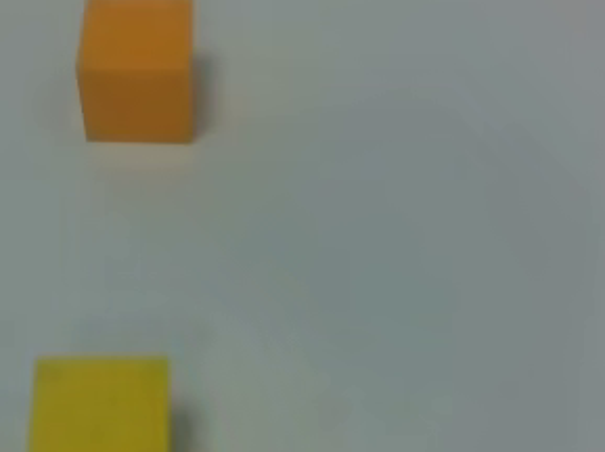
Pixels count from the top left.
[request] Give the depth of the point at column 258, row 390 relative to the camera. [centimetres]
[reply] 40.4
[request] Quick check: how far is the point at column 331, row 63 from the point at column 57, row 310? [centimetres]
[reply] 15.6
[request] i need the depth for the point at column 430, row 222
[centimetres]
[reply] 45.6
[request] I want to know how far the point at column 463, row 442 is from the camera. [centimetres]
[reply] 39.9
[request] Compute the depth of the point at column 57, row 310 in camera coordinates. [centimetres]
[reply] 41.6
[request] Depth to the point at column 252, row 367, please. [centimetres]
[reply] 40.9
[request] please estimate depth for the point at column 302, row 231
[centimetres]
[reply] 44.8
[request] Find the distance between the point at column 331, row 63 and the camera. [centimetres]
[reply] 50.3
